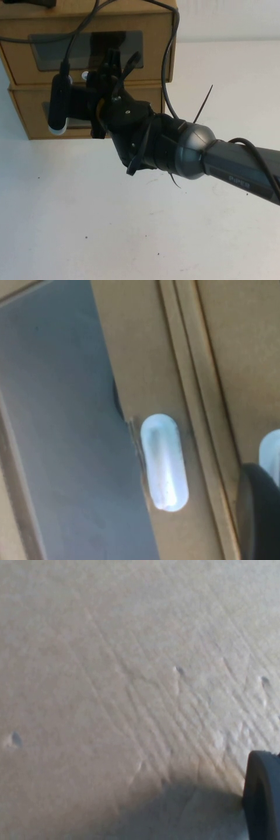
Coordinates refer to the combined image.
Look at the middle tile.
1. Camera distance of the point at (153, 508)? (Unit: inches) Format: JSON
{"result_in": 5.6}
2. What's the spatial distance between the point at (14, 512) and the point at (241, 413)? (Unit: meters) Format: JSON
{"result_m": 0.124}
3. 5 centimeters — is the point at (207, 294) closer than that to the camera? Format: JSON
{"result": false}
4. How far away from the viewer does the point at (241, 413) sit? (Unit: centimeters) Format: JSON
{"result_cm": 12.4}
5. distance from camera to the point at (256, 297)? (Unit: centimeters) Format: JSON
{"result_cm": 11.9}
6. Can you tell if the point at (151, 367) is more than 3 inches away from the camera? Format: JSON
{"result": true}
